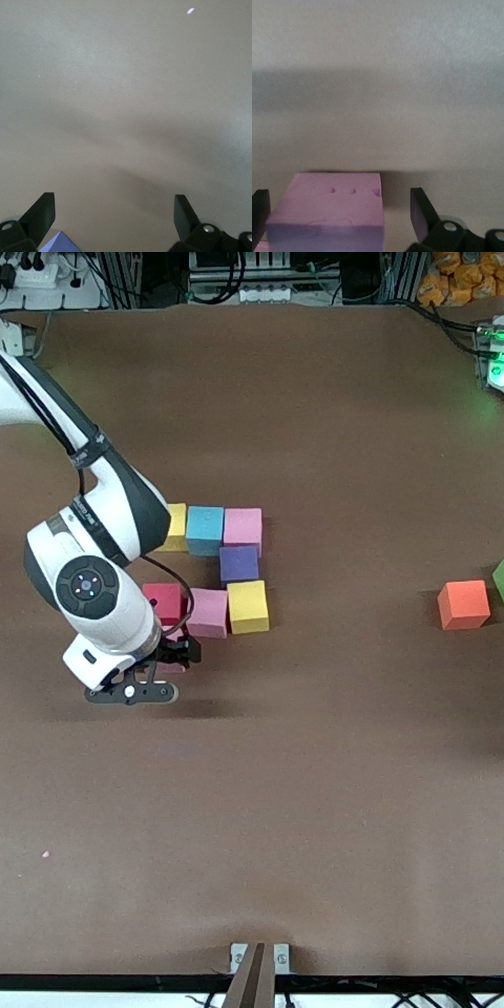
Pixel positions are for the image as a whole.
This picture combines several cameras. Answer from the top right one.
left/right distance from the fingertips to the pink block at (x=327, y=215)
Left: 0.5 centimetres.
